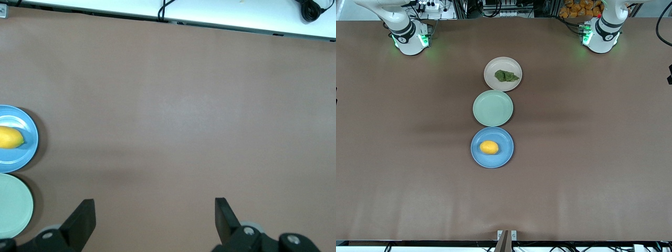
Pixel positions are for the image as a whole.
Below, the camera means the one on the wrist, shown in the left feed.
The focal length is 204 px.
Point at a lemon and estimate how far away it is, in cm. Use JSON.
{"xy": [9, 138], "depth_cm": 55.6}
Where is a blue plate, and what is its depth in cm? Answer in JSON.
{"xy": [28, 149], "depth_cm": 60.1}
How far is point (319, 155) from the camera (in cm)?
67.9
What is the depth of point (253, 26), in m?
0.651
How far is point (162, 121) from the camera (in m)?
0.640
